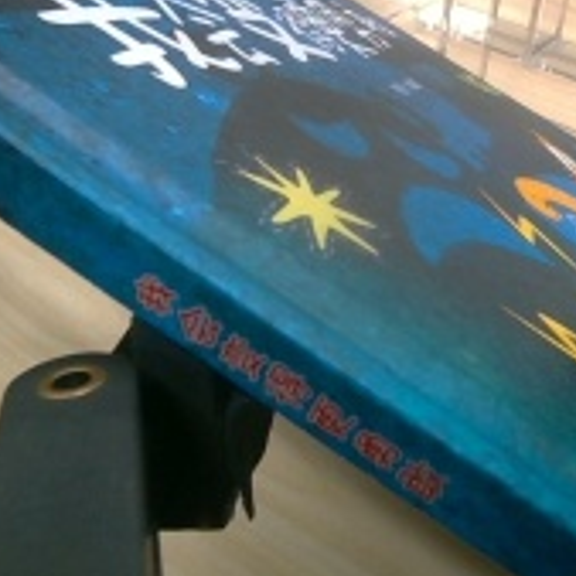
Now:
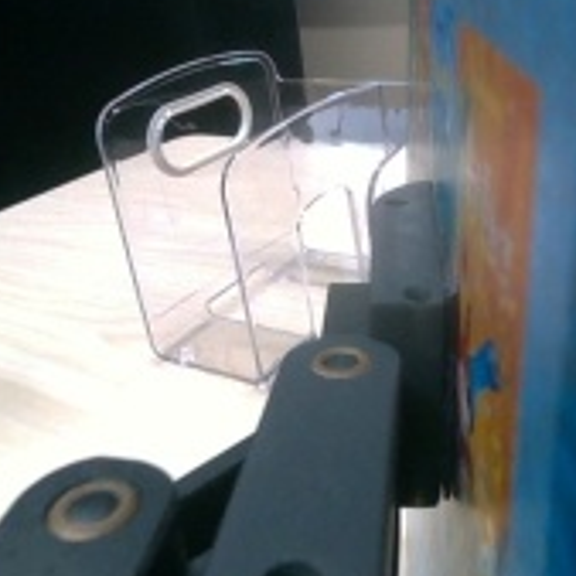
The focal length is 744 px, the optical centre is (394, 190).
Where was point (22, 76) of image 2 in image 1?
out of view
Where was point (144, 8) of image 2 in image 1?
out of view
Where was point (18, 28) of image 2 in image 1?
out of view
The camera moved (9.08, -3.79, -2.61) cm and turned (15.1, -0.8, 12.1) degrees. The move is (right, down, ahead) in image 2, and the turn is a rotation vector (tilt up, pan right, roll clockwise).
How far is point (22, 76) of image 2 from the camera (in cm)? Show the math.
Same point in image 1: out of view, so can't triangulate
Depth by eye ≈ 127.8 cm
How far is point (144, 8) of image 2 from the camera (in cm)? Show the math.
Same point in image 1: out of view, so can't triangulate
Depth by eye ≈ 158.3 cm
